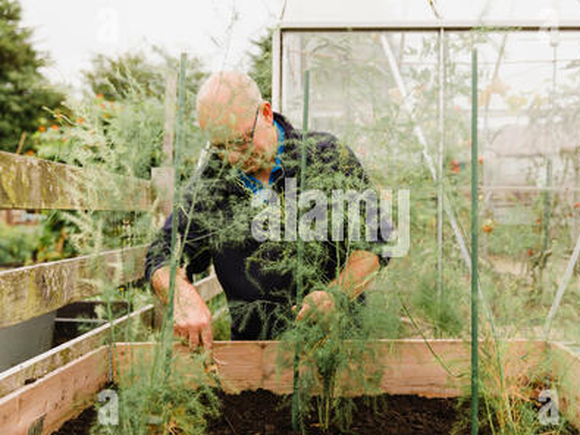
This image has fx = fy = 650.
the vertical stake at x=473, y=257 depth (from camera): 6.1 feet
camera-to-elderly man distance: 7.4 feet
nearest pick (the point at x=435, y=300, the point at x=350, y=360): The point at x=350, y=360
the point at x=56, y=193 distance from viewpoint: 7.3 feet
distance camera to the point at x=55, y=357: 7.4 feet
real distance the elderly man at x=228, y=219 to the point at x=435, y=300: 4.3 feet
